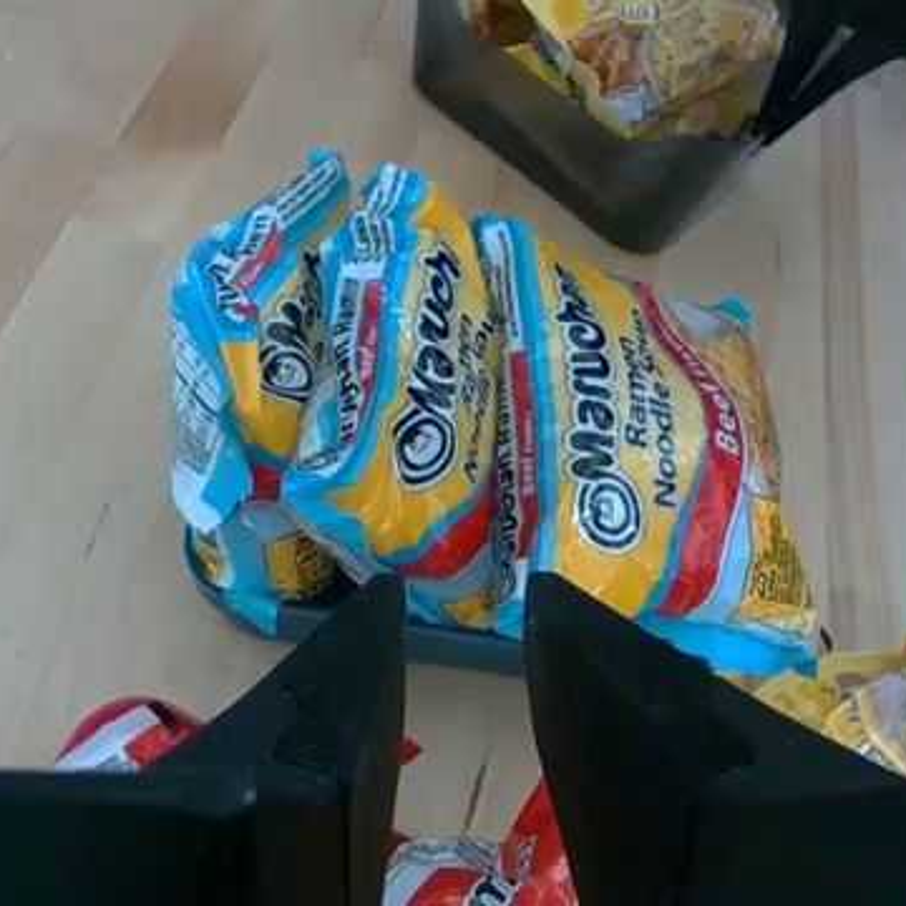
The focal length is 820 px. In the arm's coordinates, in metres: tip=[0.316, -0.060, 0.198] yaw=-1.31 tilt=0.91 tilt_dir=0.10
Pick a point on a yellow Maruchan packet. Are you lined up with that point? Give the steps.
Yellow Maruchan packet: at (391, 474)
Going straight down, the gripper lands at: (295, 818)
Offset right in the image: about 0.004 m
Offset up in the image: about 0.058 m
Image right, in the arm's axes = (cos(yaw), sin(yaw)) = (cos(-1.31), sin(-1.31)) = (0.258, -0.966)
Image up, in the arm's axes = (-sin(yaw), cos(yaw)) = (0.966, 0.258)
Move = offset right * image right + offset up * image up = 0.004 * (0.258, -0.966) + 0.058 * (0.966, 0.258) = (0.057, 0.011) m
Goal = tip + move = (0.316, -0.060) + (0.057, 0.011) = (0.373, -0.049) m
Distance to move = sqrt(0.057^2 + 0.011^2) = 0.058 m
Lined up (within 0.02 m)? 0.058 >= 0.02, so no
